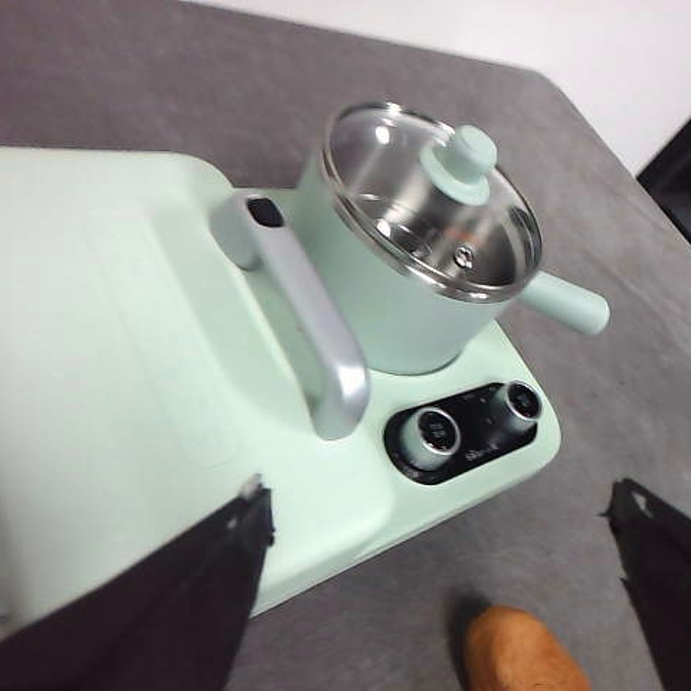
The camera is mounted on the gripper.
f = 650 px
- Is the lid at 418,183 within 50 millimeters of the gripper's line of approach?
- Yes.
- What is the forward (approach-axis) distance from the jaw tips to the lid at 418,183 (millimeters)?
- 296 millimeters.
